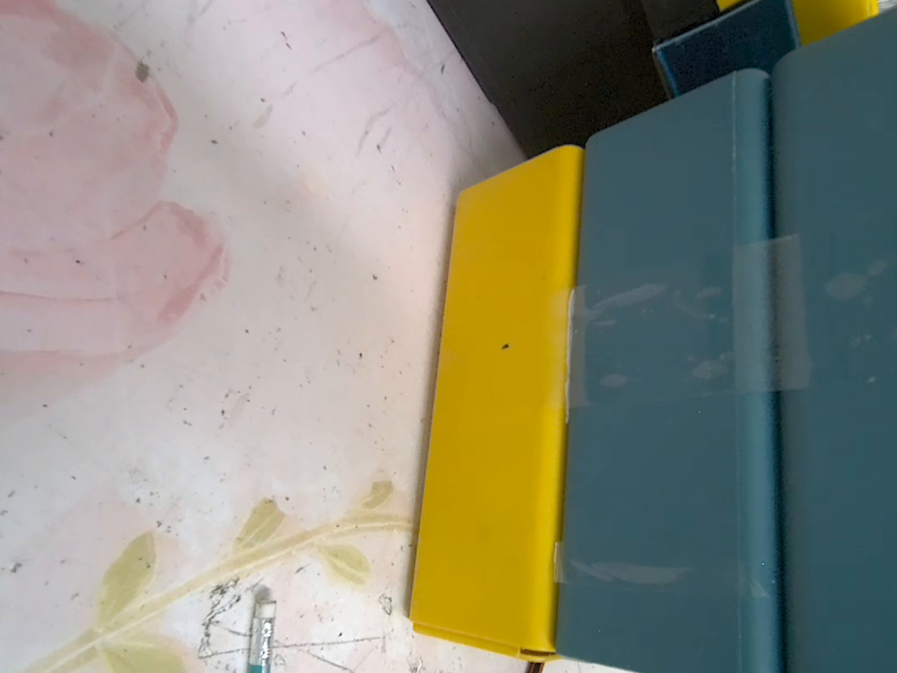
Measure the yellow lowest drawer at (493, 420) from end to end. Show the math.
Real size ~ 20.2 cm
Endpoints: (482, 649), (506, 171)
Size in the image = sqrt((506 - 482)**2 + (649 - 171)**2) = 479 px
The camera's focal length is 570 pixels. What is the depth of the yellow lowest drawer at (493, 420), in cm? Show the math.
Depth = focal length * real size / size in the image = 570 * 20.2 / 479 = 24.0 cm
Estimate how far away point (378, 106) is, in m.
0.27
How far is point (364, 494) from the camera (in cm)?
24.7
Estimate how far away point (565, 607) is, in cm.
20.3
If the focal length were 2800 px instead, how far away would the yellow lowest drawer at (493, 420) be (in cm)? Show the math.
Depth = focal length * real size / size in the image = 2800 * 20.2 / 479 = 118.1 cm
